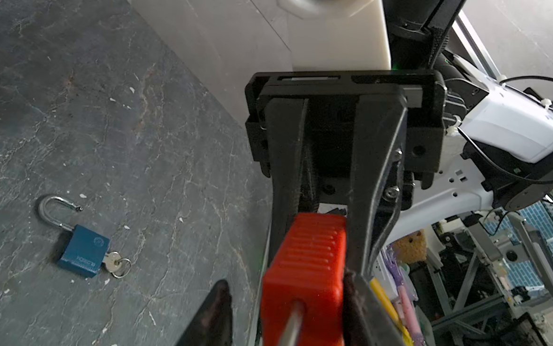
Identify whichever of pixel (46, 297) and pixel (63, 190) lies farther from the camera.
pixel (63, 190)
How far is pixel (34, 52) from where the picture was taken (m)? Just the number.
0.386
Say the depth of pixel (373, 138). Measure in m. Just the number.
0.126
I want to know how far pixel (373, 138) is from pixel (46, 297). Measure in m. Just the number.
0.309
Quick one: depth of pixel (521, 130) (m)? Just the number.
0.319
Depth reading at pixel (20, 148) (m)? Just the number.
0.328
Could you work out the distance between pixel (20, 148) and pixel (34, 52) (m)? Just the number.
0.136
